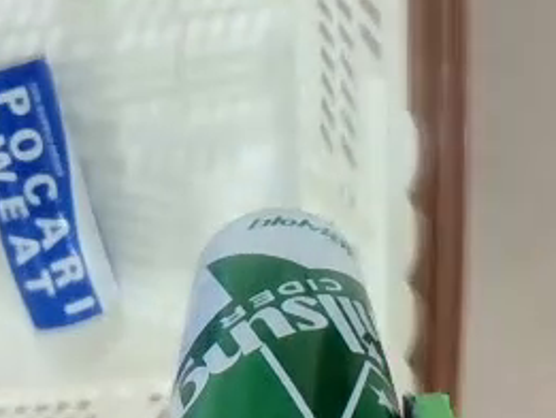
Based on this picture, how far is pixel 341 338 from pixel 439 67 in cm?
10.4

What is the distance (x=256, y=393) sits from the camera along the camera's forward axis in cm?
13.3

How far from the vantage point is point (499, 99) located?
0.46 m

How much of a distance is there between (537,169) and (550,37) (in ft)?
0.28

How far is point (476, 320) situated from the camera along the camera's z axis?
48.3 cm

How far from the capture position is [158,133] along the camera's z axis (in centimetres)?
40.6

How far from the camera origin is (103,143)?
1.308ft

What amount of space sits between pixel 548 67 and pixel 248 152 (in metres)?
0.20

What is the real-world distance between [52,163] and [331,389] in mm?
263

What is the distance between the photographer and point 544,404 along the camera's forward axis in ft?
1.68

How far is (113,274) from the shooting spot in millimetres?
414

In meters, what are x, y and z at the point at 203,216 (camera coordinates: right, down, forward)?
(-0.041, 0.004, 0.421)

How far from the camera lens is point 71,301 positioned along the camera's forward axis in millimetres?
379

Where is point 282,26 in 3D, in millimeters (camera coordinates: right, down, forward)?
(3, -98, 410)

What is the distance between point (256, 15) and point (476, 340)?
248 millimetres

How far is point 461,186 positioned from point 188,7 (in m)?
0.21

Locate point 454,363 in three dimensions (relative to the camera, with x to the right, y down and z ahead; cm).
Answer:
(5.8, 5.0, 24.4)

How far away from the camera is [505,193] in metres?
0.47
